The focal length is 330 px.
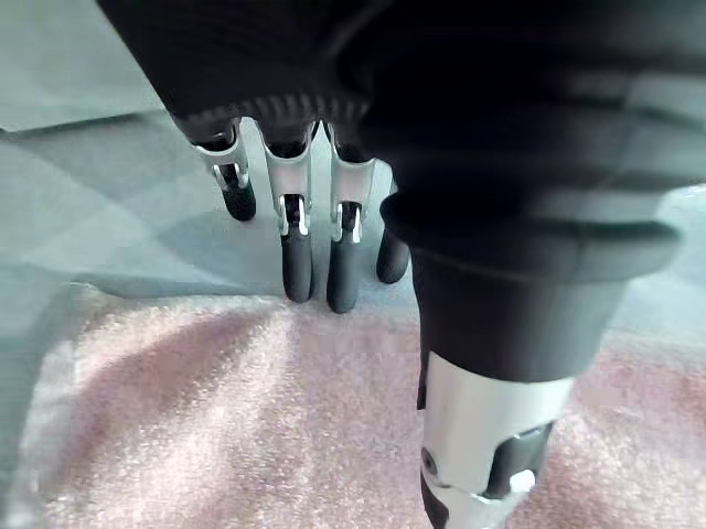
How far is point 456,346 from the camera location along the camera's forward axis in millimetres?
61

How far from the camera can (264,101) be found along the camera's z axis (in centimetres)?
7.0

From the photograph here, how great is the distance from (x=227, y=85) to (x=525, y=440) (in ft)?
0.296

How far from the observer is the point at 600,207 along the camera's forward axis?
0.050m

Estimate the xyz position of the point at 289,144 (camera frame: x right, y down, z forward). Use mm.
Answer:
(-24, -44, 112)

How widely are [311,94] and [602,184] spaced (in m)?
0.053

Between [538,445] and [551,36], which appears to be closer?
[551,36]

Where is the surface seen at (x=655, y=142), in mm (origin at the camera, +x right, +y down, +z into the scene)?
(43, -20, 48)

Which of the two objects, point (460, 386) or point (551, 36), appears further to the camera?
point (460, 386)

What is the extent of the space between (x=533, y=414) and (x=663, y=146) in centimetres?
4.8

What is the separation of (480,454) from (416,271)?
3.8 cm

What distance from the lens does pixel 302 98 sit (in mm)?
67

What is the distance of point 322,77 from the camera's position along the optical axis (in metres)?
0.061

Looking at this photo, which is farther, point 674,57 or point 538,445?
point 538,445

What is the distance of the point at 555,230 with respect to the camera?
5.1cm

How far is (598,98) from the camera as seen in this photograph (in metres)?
0.046

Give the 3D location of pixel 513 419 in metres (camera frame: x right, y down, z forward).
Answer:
(0.028, 0.026, 0.060)

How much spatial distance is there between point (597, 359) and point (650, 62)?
0.129 meters

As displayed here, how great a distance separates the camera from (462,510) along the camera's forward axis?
7.9 centimetres

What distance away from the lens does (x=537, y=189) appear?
5.0cm
